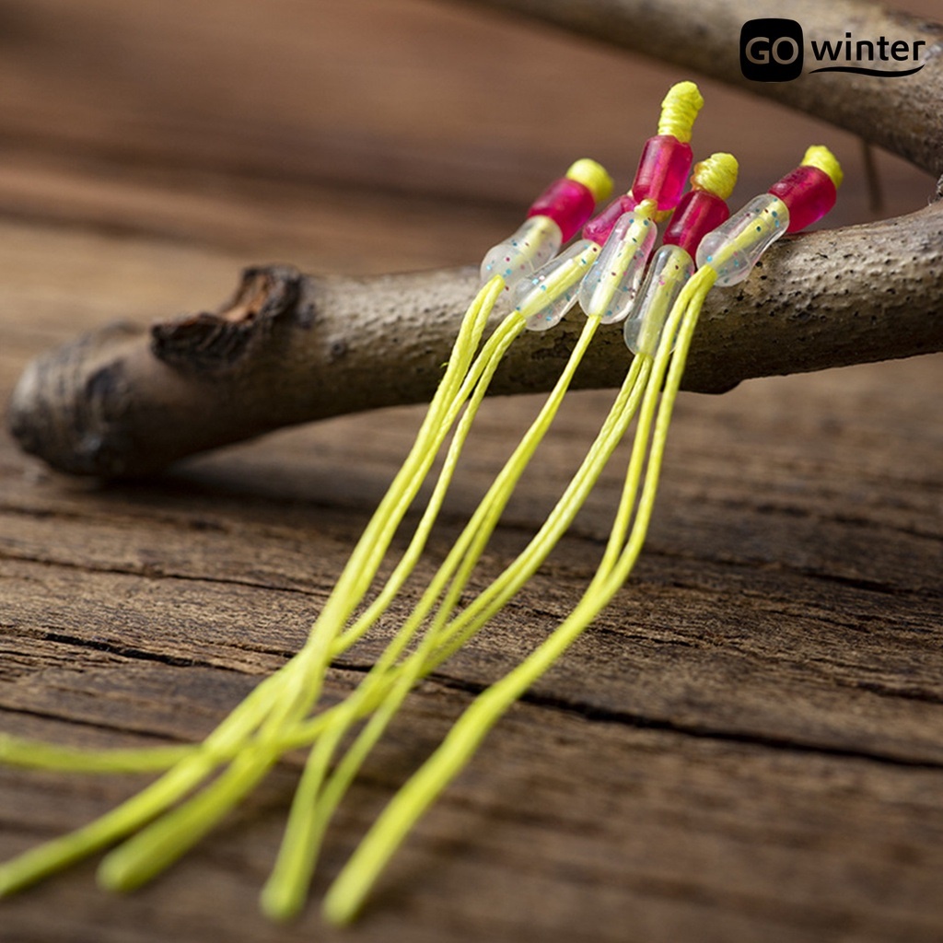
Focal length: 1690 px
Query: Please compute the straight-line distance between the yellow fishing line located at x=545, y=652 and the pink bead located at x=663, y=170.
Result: Approximately 3.3 cm
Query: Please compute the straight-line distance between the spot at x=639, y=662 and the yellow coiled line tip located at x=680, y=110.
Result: Approximately 3.4 cm
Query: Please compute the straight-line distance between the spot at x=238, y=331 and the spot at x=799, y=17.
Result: Approximately 4.6 cm
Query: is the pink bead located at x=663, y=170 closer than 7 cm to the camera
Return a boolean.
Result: False
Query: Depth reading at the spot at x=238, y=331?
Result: Approximately 11.9 cm
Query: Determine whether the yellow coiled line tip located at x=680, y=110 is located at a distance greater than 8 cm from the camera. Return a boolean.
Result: True
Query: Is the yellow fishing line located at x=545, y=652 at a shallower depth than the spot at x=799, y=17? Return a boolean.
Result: True
